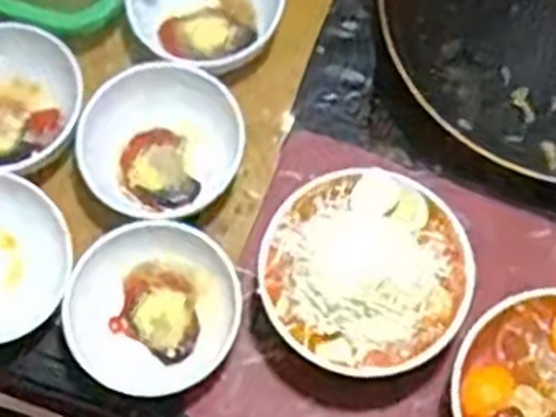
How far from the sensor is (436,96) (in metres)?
0.583

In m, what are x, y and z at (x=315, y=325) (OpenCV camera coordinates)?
(0.019, 0.059, 0.478)

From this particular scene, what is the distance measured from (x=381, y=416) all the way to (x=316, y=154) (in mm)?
160

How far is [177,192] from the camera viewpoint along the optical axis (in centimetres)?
56.2

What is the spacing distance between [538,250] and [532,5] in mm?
163

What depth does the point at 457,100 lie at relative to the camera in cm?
58.2

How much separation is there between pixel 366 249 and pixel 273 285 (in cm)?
5.2

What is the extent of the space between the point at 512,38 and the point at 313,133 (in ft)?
0.468

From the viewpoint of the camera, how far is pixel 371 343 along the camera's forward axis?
0.480m

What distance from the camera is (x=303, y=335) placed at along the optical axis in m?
0.479

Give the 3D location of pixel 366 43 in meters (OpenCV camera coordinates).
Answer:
(0.056, -0.105, 0.595)

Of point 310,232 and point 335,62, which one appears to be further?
point 335,62

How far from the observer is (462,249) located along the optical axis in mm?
493

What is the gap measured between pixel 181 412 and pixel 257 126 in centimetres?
18.0

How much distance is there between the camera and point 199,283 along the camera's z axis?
1.752 ft

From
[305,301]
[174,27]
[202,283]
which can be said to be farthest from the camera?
[174,27]

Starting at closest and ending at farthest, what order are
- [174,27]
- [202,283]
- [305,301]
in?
[305,301], [202,283], [174,27]

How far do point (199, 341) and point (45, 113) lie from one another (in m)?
0.179

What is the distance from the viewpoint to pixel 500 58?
23.49 inches

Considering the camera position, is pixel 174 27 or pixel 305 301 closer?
pixel 305 301

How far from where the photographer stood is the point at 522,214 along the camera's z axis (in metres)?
0.558

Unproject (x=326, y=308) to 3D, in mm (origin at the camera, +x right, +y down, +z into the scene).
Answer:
(25, 50, 476)

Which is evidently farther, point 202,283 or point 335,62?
point 335,62
